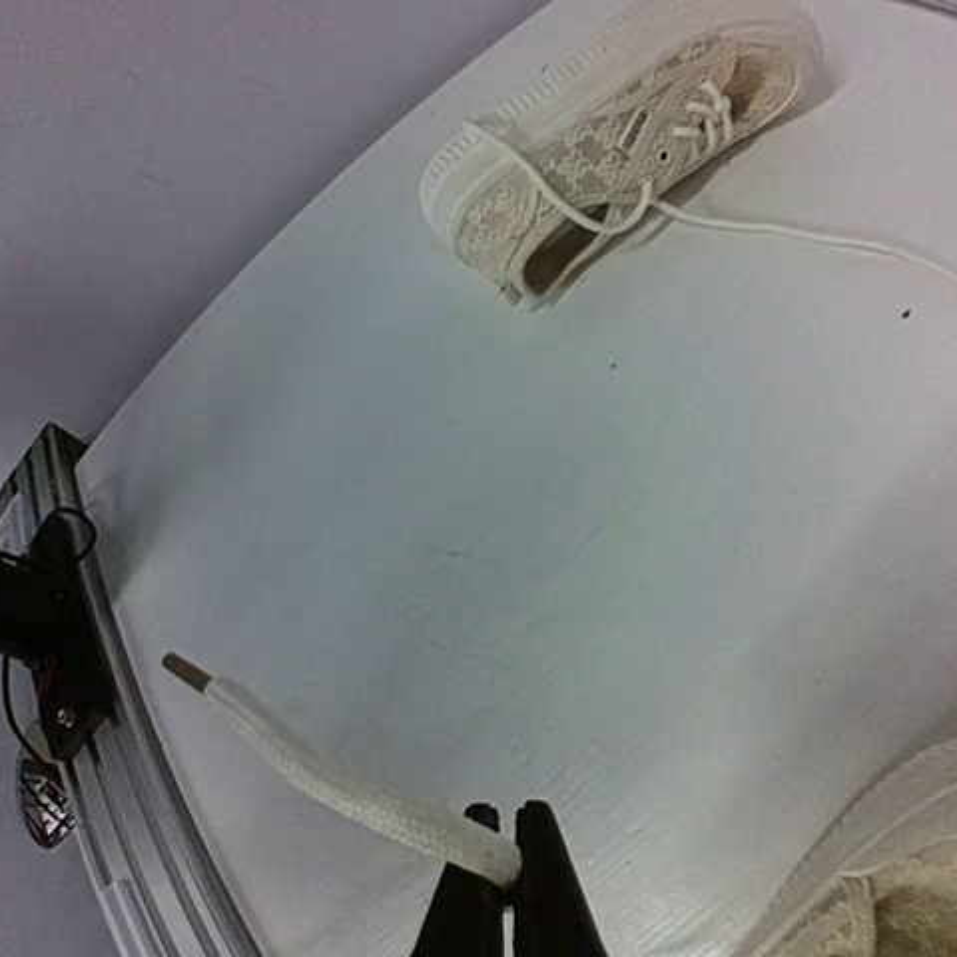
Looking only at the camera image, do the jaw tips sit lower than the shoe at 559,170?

yes

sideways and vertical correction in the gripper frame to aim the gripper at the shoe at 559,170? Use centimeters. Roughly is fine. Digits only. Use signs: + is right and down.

(2, -8)

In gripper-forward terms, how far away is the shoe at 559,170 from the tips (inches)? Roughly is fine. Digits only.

11

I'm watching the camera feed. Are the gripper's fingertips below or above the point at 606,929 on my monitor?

above

